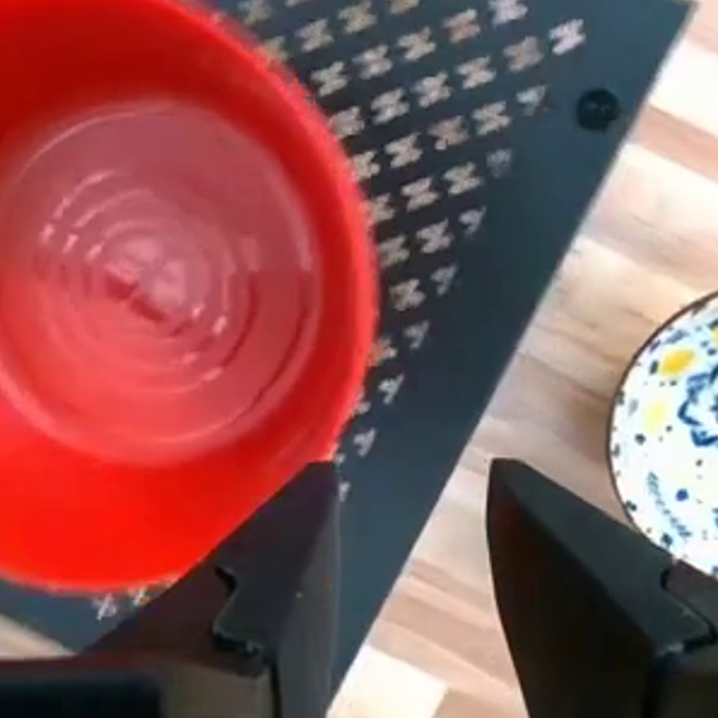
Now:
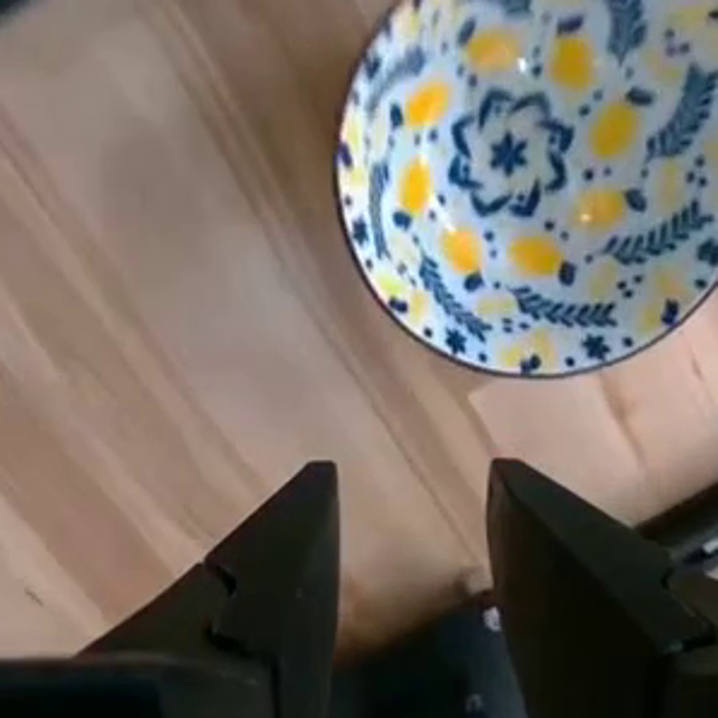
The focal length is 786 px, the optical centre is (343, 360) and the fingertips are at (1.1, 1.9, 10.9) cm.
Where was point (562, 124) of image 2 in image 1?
out of view
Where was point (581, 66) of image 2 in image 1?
out of view
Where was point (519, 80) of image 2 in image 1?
out of view
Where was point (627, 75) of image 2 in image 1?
out of view
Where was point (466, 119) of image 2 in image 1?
[700, 375]
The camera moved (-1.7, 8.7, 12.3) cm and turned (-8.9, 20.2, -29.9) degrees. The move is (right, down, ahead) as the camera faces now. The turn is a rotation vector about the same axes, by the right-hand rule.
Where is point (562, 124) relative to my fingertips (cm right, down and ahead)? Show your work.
In image 1: out of view, so can't triangulate
Depth by eye ≈ 25.0 cm
Right of the camera = (x − centre x) × depth / focal length = (562 − 343) × 25.0 / 786 = 7.0 cm
Down from the camera = (y − centre y) × depth / focal length = (124 − 360) × 25.0 / 786 = -7.5 cm
From the fingertips = (right, down, depth) − fingertips = (7.0, -7.5, 25.0) − (1.1, 1.9, 10.9) = (5.9, -9.4, 14.1) cm
Would the fingertips close on that exact spot? no
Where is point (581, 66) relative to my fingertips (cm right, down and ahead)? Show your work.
In image 1: out of view, so can't triangulate
Depth by eye ≈ 23.9 cm
Right of the camera = (x − centre x) × depth / focal length = (581 − 343) × 23.9 / 786 = 7.2 cm
Down from the camera = (y − centre y) × depth / focal length = (66 − 360) × 23.9 / 786 = -8.9 cm
From the fingertips = (right, down, depth) − fingertips = (7.2, -8.9, 23.9) − (1.1, 1.9, 10.9) = (6.1, -10.8, 13.0) cm
Would the fingertips close on that exact spot? no
